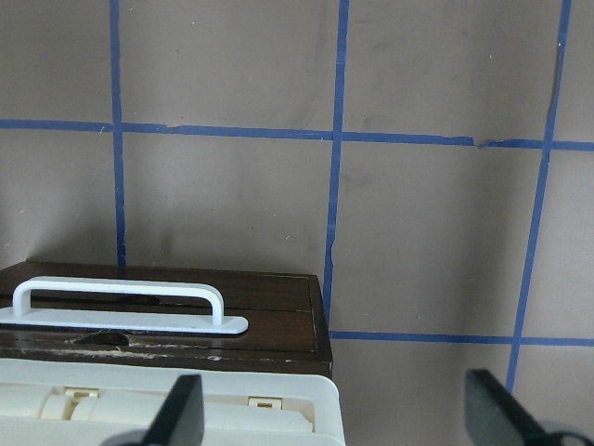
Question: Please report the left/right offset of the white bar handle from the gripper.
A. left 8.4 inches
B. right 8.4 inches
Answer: A

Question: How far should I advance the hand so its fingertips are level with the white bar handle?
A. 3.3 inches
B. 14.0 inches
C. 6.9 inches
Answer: C

